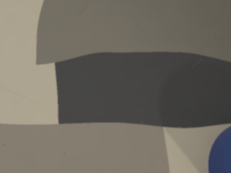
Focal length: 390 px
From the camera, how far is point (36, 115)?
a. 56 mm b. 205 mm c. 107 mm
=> b
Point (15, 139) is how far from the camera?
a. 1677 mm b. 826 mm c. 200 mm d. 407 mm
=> c
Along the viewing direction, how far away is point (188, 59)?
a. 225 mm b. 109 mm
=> a
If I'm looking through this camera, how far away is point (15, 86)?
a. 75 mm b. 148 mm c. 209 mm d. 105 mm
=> c
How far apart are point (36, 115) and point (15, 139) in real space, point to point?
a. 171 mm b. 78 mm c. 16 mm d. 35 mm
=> c
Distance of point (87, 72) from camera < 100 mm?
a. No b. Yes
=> a
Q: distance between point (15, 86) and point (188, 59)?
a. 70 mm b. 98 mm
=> b
